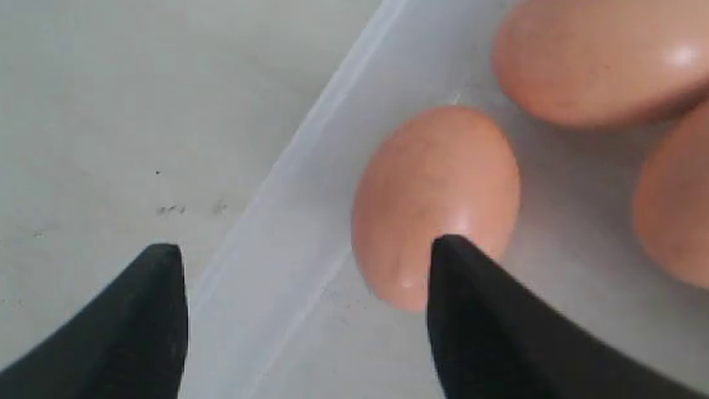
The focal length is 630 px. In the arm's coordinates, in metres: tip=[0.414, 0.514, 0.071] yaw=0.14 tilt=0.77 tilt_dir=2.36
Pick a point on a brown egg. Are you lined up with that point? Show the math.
Brown egg: at (439, 205)
Where the gripper would land if it went straight down: (397, 282)
Offset right in the picture: about 0.013 m
Offset up in the picture: about 0.019 m
Picture right, in the arm's axes = (cos(yaw), sin(yaw)) = (cos(0.14), sin(0.14)) = (0.990, 0.140)
Picture up, in the arm's axes = (-sin(yaw), cos(yaw)) = (-0.140, 0.990)
Move = offset right * picture right + offset up * picture up = 0.013 * (0.990, 0.140) + 0.019 * (-0.140, 0.990) = (0.010, 0.021) m
Goal = tip + move = (0.414, 0.514) + (0.010, 0.021) = (0.424, 0.535) m
Length of the move = sqrt(0.010^2 + 0.021^2) = 0.023 m
Lined up (within 0.02 m)? 0.023 >= 0.02, so no
